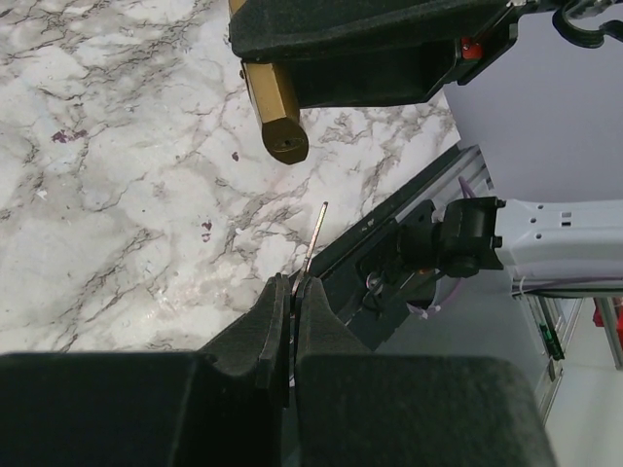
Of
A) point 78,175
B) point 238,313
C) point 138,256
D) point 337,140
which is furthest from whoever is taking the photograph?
point 337,140

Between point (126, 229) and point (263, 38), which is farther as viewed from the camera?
point (126, 229)

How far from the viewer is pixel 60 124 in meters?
0.29

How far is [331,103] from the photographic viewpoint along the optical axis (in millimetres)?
183

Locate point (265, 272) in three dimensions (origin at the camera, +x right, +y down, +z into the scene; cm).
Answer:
(-5.2, 3.6, 40.1)

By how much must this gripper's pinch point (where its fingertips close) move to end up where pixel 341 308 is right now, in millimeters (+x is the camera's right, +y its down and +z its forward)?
(39, 67, 317)

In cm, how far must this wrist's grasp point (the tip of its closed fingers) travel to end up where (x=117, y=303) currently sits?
22.3

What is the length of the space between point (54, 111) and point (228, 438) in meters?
0.33

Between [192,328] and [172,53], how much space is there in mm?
257

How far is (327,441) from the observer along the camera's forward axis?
0.03 m

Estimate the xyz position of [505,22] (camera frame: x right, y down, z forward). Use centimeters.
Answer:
(6.5, -7.3, 12.8)

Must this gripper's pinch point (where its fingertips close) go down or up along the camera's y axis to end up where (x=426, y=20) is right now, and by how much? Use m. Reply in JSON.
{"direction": "up", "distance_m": 0.082}

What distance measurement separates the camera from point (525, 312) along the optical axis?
78.7cm

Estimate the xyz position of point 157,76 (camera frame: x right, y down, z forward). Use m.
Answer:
(-0.144, -0.148, 0.346)

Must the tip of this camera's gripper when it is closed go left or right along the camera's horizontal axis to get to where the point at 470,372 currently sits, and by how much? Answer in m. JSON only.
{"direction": "right", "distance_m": 0.021}

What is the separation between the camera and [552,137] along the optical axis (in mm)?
632

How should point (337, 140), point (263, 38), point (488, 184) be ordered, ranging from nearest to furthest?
point (263, 38)
point (337, 140)
point (488, 184)

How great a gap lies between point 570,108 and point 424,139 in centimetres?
23.1

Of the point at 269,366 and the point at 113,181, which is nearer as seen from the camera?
the point at 269,366

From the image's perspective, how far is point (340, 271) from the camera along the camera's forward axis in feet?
1.55

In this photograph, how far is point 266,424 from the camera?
0.07m

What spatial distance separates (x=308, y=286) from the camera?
5.07 inches

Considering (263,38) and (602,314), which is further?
(602,314)

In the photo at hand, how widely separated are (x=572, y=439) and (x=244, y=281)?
2.54 metres

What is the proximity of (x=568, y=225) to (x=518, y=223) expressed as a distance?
0.04 metres

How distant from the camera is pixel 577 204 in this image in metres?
0.38

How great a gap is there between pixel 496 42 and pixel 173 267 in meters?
0.29
